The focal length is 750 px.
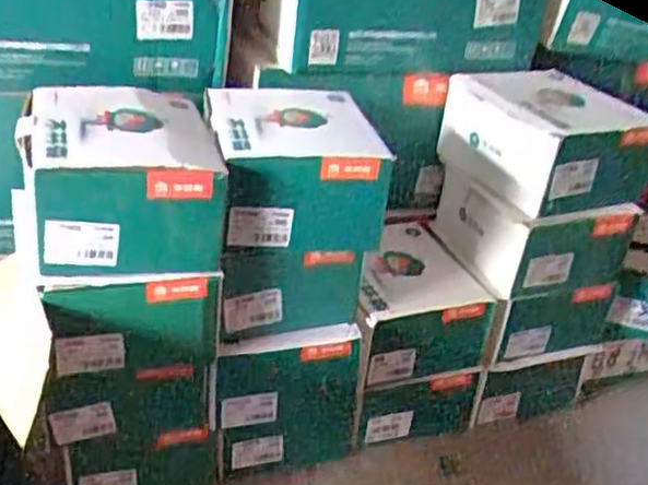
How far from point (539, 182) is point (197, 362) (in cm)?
42.7

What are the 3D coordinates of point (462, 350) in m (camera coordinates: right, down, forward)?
(0.165, 0.128, 0.904)

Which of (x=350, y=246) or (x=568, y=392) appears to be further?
(x=568, y=392)

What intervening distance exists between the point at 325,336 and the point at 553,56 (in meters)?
0.55

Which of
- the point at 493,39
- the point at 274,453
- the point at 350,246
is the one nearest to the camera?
the point at 350,246

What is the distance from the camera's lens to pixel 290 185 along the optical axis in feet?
2.27

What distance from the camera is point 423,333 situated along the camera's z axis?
86.8 centimetres

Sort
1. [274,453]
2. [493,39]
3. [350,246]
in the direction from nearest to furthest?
1. [350,246]
2. [274,453]
3. [493,39]

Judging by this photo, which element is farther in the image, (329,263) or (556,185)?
(556,185)

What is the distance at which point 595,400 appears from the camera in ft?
3.46

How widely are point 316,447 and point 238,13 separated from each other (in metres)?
0.56

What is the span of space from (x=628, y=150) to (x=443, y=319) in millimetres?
292

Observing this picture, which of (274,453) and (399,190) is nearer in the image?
(274,453)

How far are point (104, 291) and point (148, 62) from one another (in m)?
0.29

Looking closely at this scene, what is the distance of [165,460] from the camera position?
80.0 centimetres

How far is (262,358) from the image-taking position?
2.518 feet

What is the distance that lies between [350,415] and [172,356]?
0.23 m

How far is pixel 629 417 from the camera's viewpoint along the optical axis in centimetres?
105.7

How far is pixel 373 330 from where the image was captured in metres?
0.83

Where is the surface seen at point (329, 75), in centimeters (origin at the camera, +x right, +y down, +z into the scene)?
(0.6, -20.7, 94.8)

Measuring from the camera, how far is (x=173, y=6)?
78.1cm

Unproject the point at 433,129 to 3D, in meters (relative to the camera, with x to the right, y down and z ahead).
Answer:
(0.141, -0.146, 0.992)

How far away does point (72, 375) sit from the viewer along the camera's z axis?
68.7 centimetres
